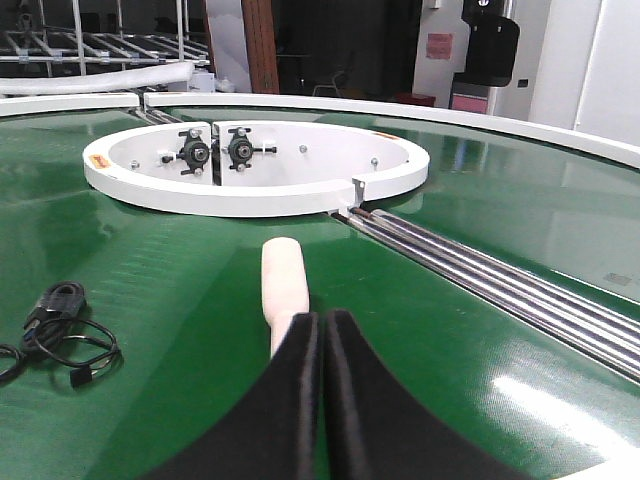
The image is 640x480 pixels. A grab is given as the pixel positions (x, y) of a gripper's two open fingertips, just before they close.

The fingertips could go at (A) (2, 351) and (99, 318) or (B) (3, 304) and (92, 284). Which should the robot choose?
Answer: A

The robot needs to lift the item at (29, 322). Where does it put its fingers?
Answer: [[4, 347], [111, 319]]

